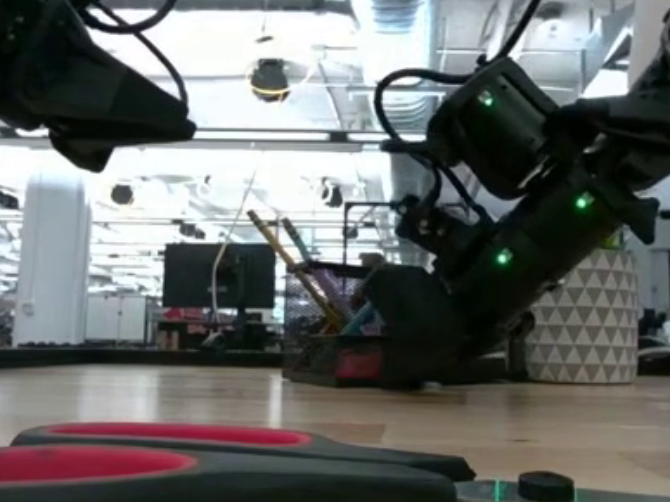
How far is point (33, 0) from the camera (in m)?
0.281
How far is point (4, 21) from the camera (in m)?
0.272
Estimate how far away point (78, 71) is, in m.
0.301
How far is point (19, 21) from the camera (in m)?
0.276
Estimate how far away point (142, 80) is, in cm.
30.9
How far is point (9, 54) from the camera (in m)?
0.276
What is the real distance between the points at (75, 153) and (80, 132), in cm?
4.4
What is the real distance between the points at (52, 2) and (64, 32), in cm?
1.5
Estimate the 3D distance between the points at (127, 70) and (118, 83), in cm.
0.9
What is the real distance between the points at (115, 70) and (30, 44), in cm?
3.9
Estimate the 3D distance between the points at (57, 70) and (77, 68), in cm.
0.9
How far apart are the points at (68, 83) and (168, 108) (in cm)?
4.9
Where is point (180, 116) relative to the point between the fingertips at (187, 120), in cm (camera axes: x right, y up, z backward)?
0.2, -0.2, 1.5
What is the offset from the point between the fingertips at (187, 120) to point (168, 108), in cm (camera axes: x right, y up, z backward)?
-0.4, 0.2, 1.7
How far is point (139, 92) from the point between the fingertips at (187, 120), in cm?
3.0
